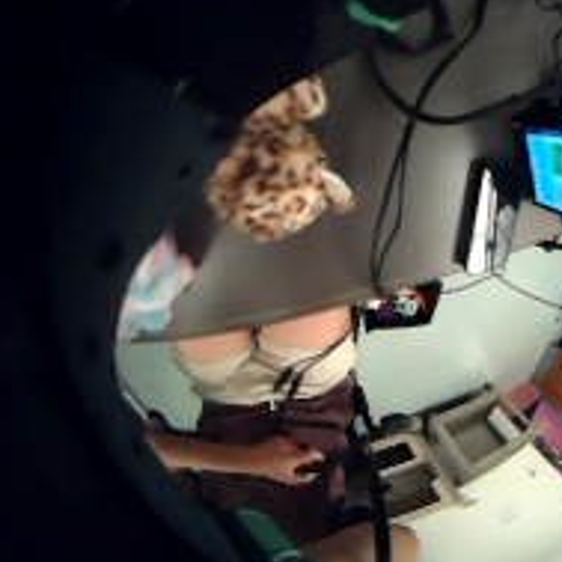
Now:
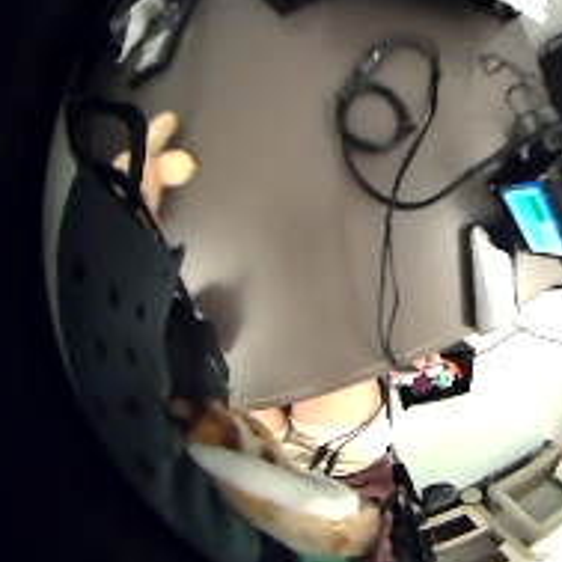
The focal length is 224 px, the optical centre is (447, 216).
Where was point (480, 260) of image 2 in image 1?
[485, 197]
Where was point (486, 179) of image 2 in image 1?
[510, 116]
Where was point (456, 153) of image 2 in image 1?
[484, 81]
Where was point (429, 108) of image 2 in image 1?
[472, 22]
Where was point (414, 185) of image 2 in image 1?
[439, 101]
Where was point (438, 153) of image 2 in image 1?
[471, 73]
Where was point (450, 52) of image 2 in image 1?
out of view
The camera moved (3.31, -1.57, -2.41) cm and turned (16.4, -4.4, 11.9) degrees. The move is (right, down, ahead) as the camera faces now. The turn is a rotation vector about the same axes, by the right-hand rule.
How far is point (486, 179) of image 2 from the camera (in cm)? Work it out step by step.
Same point in image 1: (510, 116)
Lens distortion: too large to triangulate
Estimated depth ≈ 34.2 cm
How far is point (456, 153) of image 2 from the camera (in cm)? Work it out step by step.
Same point in image 1: (484, 81)
Lens distortion: too large to triangulate
Estimated depth ≈ 32.1 cm
